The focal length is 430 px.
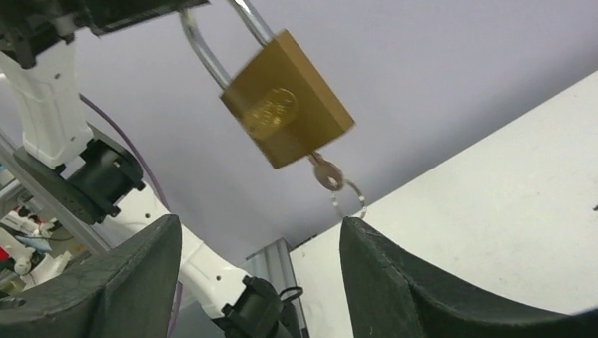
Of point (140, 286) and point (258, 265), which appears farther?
point (258, 265)

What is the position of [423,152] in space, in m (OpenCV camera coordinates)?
(0.242, -0.033, 0.866)

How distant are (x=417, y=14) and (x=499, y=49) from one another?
0.572ft

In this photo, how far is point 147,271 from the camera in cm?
10.4

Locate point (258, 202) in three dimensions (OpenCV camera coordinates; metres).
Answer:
(-0.081, 0.067, 0.850)

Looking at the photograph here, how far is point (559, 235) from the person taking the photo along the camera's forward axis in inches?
22.62

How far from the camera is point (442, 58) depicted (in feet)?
2.61

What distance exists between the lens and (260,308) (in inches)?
22.39

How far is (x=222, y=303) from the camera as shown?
55.2 cm

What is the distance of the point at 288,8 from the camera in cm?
71.2

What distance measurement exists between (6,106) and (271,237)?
1.754 ft

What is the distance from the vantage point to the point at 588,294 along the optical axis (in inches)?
19.50

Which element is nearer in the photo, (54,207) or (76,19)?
(76,19)

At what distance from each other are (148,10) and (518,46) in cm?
77.7

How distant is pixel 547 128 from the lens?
2.461 ft

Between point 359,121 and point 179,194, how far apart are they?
0.37 metres

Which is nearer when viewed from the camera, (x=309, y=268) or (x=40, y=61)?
(x=40, y=61)

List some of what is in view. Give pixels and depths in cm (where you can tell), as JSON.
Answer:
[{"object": "padlock", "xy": [286, 98], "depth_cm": 18.8}, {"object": "key", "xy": [327, 172]}, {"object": "ring", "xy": [350, 197]}]
